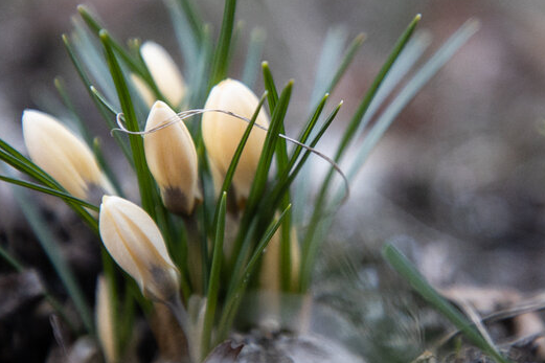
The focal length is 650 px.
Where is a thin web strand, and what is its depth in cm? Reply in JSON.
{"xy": [201, 111], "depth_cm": 16.4}
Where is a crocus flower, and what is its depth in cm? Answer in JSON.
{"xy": [232, 134], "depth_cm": 17.0}
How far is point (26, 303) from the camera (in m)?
0.200
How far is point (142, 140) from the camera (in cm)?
16.5
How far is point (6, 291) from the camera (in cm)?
19.9
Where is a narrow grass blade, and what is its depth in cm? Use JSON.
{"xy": [132, 127], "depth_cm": 16.3}
